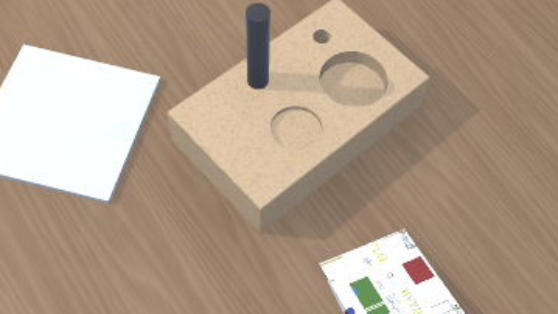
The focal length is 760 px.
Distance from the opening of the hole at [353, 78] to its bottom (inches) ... 0.4
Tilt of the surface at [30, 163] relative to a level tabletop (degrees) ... 0
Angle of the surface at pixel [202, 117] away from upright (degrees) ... 90
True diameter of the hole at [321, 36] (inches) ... 0.4
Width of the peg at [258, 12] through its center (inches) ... 0.5
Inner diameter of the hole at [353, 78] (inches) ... 1.5
